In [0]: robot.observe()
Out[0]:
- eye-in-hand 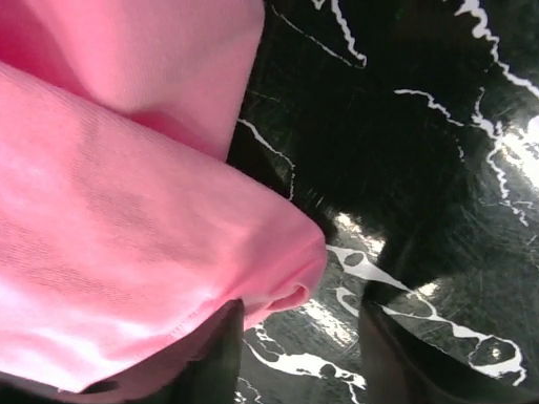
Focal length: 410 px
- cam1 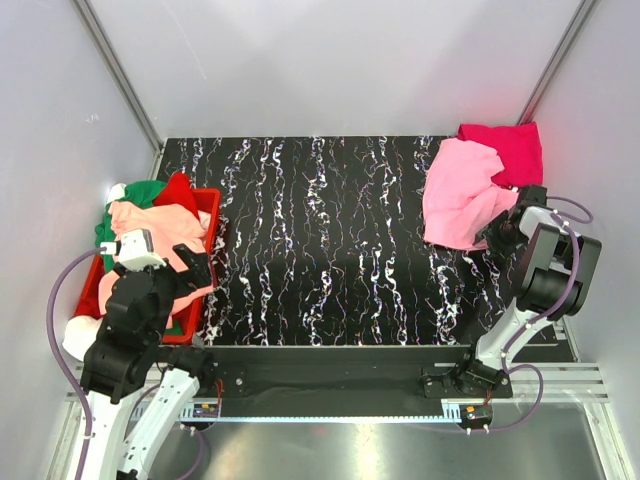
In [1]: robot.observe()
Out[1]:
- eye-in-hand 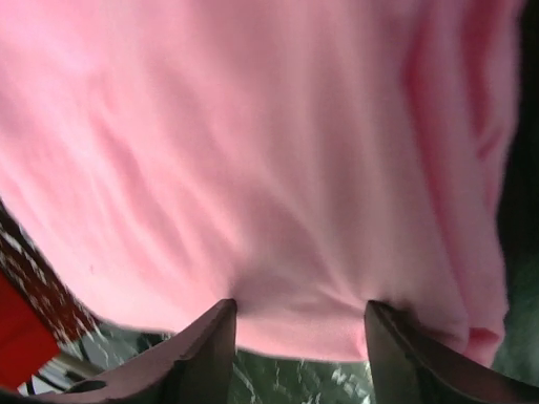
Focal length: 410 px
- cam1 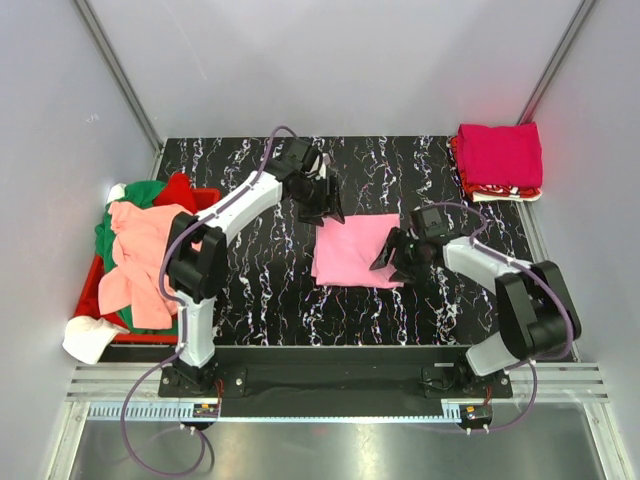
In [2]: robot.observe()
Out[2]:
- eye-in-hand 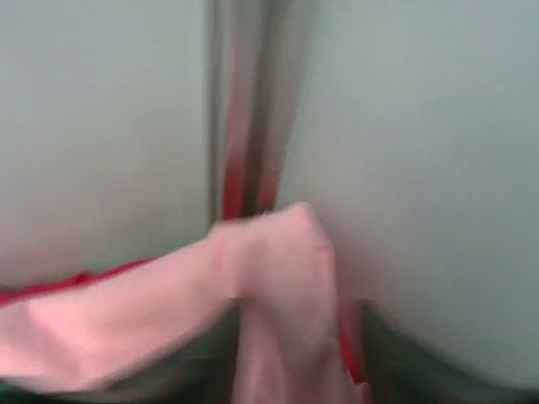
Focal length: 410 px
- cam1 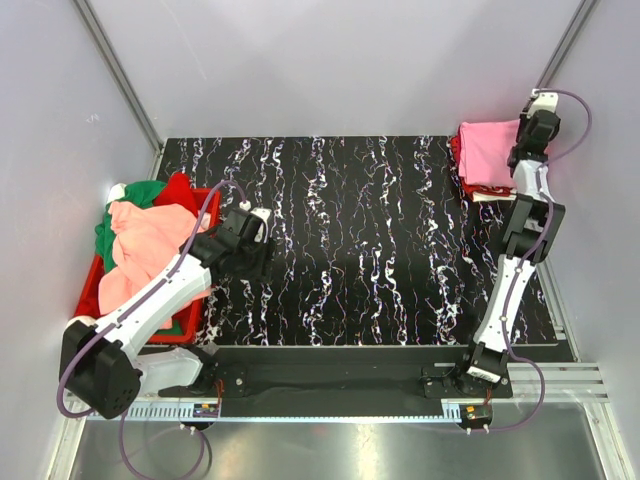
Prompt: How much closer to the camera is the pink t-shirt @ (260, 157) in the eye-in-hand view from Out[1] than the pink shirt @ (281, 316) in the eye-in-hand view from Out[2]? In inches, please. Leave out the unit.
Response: 2.4

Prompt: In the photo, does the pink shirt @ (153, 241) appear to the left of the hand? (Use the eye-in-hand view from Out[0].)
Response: Yes

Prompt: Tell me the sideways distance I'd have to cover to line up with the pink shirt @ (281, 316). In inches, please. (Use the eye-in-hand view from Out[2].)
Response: left 0.3

